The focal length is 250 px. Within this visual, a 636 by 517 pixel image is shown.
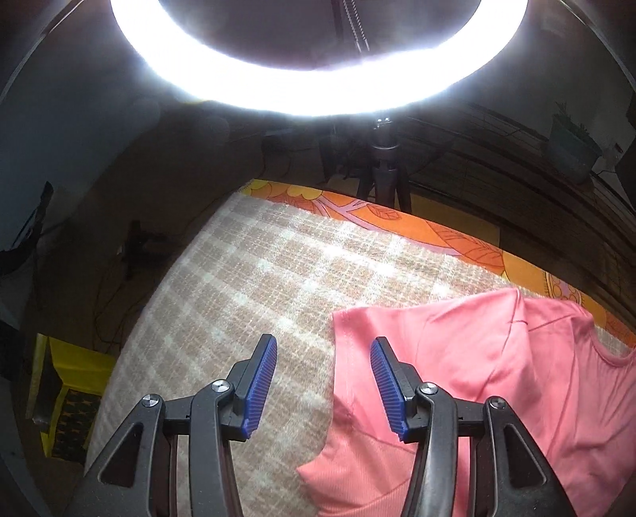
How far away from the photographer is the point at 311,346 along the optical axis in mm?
169

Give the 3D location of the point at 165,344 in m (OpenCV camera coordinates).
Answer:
(-0.149, 0.065, 0.197)

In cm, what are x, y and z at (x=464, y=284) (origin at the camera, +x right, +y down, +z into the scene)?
(11.1, 0.6, 16.4)

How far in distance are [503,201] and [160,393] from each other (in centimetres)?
88.5

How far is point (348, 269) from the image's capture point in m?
0.19

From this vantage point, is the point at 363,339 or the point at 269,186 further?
the point at 269,186

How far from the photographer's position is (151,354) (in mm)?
195

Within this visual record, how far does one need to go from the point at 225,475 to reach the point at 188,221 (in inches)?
32.65

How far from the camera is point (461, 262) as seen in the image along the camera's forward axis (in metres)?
0.17

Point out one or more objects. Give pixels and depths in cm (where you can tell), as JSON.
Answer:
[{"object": "orange floral sheet", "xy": [437, 234], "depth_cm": 19.5}, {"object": "blanket", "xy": [258, 270], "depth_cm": 21.2}, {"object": "pink T-shirt", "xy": [456, 378], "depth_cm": 13.3}, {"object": "lit ring light", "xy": [318, 79]}]

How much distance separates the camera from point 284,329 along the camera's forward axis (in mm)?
180

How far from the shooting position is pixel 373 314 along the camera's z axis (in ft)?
0.55

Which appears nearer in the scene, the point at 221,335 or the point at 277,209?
the point at 221,335

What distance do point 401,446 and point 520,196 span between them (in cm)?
84.5

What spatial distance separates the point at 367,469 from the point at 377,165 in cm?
24.6

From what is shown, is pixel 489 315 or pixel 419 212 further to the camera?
pixel 419 212

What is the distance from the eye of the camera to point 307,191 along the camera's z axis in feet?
0.83

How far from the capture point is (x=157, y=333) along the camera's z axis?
0.21 metres
